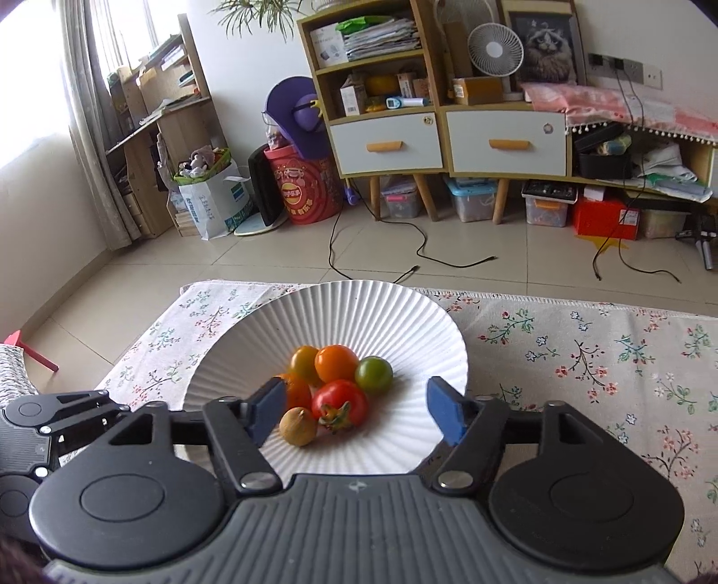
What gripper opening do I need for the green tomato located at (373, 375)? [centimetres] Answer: Around 2.5 cm across.
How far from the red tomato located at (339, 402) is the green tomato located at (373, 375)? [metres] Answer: I'd say 0.030 m.
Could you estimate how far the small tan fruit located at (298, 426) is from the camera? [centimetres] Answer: Around 19.7 cm.
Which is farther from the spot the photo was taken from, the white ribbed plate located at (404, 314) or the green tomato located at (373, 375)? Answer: the white ribbed plate
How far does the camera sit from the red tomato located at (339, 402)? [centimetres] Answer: The red tomato located at (339, 402) sits about 20.0 cm away.
